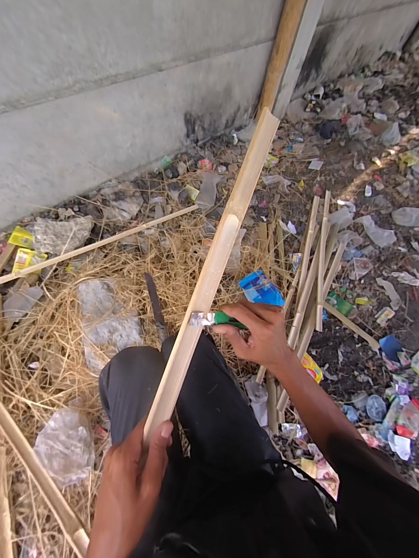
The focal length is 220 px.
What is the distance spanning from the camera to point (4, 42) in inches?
23.91

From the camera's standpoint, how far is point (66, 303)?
2.668 ft

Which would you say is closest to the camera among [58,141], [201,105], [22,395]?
[22,395]

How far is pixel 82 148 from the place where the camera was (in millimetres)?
948

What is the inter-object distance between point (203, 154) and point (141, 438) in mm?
1430

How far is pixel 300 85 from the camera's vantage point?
1.551m

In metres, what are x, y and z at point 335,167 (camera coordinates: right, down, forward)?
(0.777, -0.689, 1.366)

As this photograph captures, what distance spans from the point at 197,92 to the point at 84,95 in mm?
555

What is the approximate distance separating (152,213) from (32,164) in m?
0.493

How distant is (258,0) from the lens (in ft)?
3.244

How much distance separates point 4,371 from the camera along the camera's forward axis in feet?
2.383

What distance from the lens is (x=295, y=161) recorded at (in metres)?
1.419

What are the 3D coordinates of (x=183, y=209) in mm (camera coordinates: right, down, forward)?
(-142, -374, 1182)

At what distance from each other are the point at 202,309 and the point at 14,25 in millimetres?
945

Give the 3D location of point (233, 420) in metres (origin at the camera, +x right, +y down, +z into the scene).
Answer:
(0.050, 0.289, 0.450)

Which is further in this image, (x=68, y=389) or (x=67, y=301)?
(x=67, y=301)

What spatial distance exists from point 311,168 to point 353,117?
2.132 feet

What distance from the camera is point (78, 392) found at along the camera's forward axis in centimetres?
72.6

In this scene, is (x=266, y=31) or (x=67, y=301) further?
(x=266, y=31)

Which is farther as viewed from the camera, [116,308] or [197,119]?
[197,119]

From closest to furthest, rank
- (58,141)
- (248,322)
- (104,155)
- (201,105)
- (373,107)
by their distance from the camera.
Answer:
(248,322) < (58,141) < (104,155) < (201,105) < (373,107)

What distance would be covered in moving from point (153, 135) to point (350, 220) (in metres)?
1.111

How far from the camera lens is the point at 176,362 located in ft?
0.983
